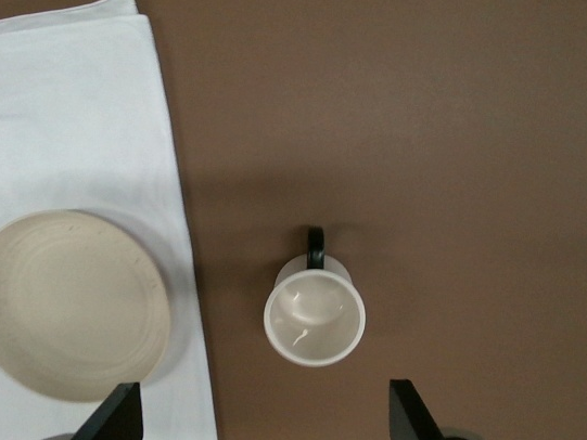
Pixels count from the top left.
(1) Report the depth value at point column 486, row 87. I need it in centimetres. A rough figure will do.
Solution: 43cm
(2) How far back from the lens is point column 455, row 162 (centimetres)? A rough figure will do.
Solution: 44cm
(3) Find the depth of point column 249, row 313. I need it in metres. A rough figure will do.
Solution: 0.48m
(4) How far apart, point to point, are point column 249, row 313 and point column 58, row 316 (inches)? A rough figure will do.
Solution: 9in
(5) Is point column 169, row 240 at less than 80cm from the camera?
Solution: yep
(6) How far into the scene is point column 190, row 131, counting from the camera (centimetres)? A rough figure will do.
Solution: 44cm
